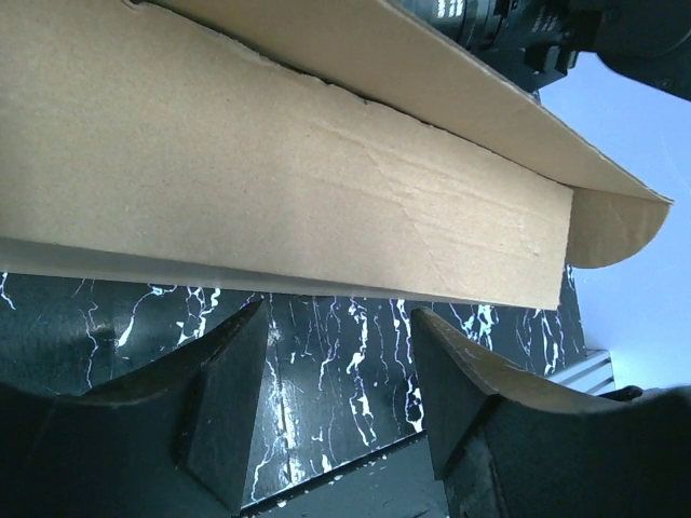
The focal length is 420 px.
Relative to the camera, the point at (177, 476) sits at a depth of 7.3 cm.
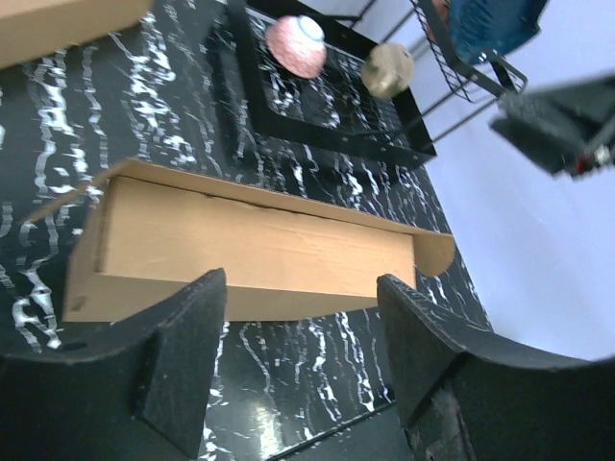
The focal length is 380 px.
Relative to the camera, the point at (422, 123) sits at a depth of 78.2 cm.
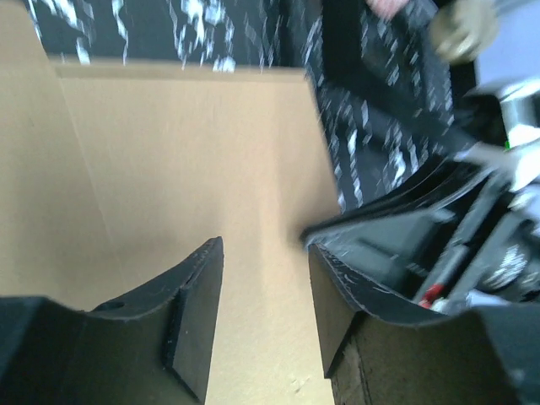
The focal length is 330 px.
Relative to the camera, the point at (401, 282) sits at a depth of 22.5 cm.
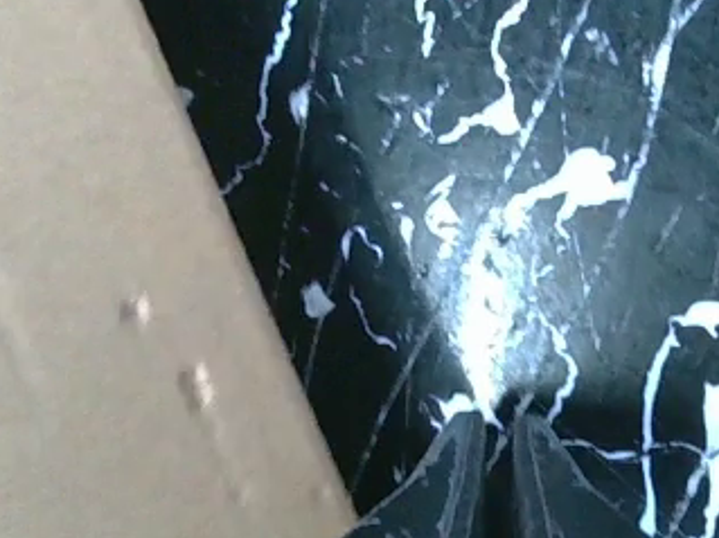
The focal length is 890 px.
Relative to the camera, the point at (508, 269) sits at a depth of 15.0 cm.
